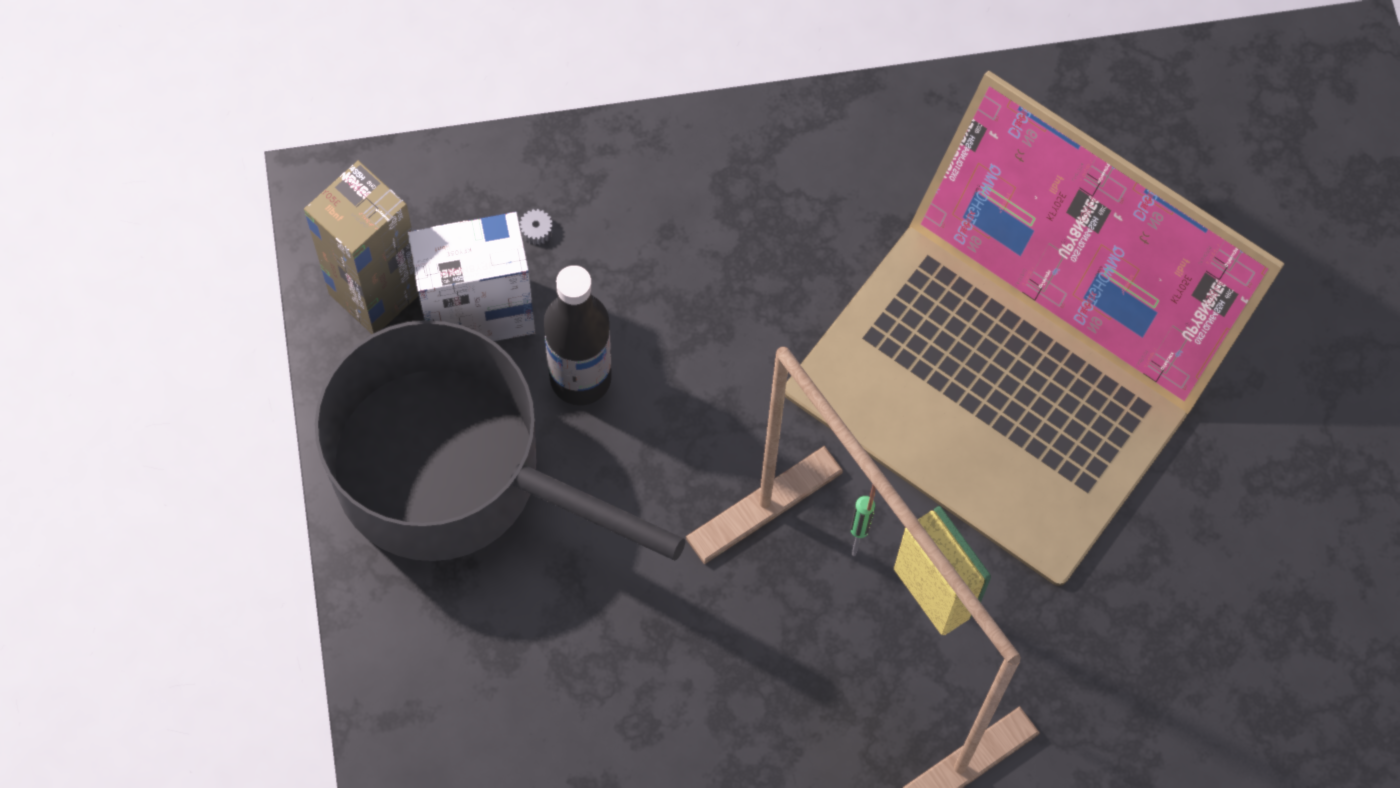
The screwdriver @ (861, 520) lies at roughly 2.18 m from the camera.
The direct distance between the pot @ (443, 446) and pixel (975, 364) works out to 0.52 m.
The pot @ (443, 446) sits 2.51 m from the camera.
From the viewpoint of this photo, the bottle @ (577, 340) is 2.39 m away.
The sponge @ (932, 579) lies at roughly 2.11 m from the camera.
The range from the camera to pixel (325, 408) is 2.42 m.
